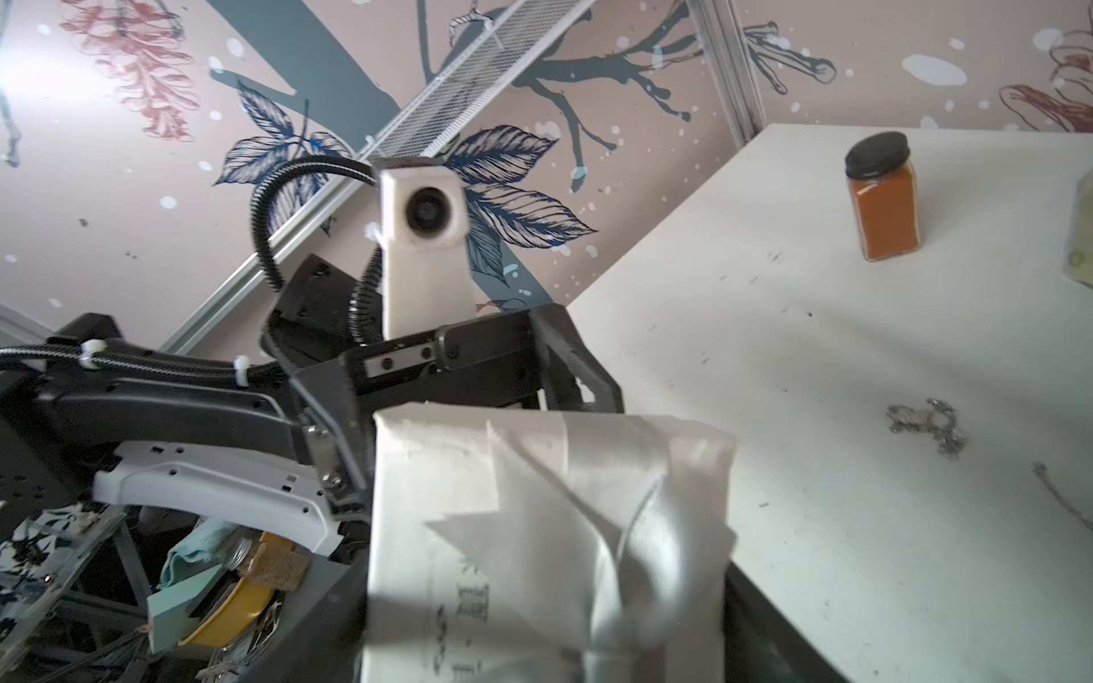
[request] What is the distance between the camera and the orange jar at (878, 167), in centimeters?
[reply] 32.6 cm
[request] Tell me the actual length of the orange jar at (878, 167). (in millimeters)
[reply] 110 mm
